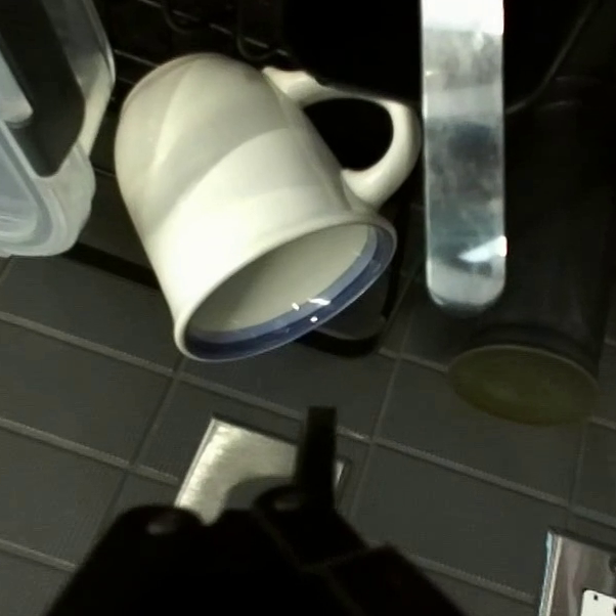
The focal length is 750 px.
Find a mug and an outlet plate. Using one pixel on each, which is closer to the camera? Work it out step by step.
Mug: at (242, 174), depth ≈ 25.3 cm
Outlet plate: at (573, 569), depth ≈ 34.2 cm
Depths: 25.3 < 34.2
Answer: mug
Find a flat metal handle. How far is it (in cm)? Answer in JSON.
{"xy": [467, 155], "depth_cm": 15.6}
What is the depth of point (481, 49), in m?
0.144
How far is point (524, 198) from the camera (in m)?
0.308
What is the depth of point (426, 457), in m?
0.355
